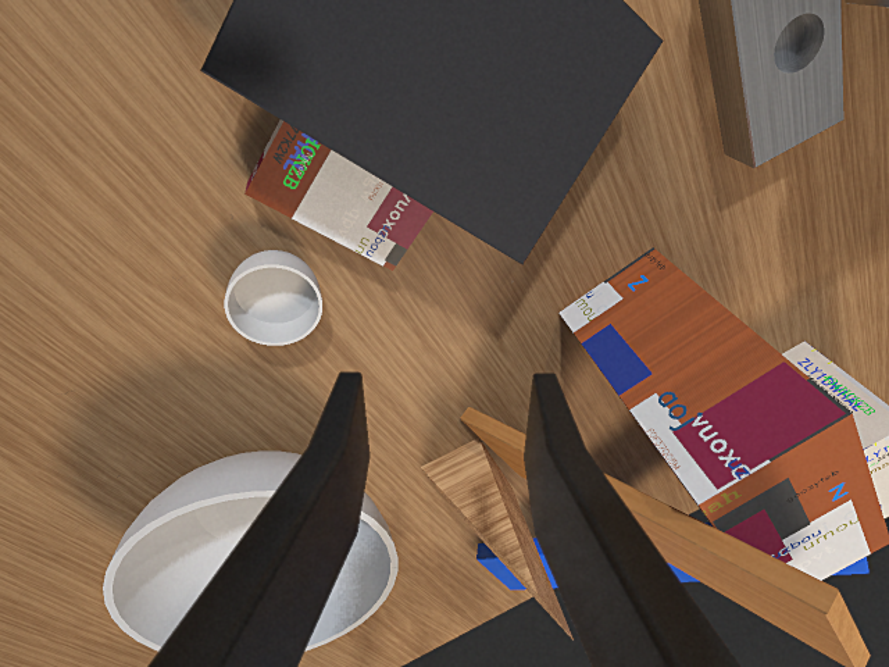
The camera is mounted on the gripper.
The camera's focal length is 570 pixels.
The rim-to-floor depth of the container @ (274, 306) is 1.2 centimeters.
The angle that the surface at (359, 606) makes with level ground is 82°.
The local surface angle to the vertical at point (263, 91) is 79°.
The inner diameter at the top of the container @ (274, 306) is 3.0 centimeters.
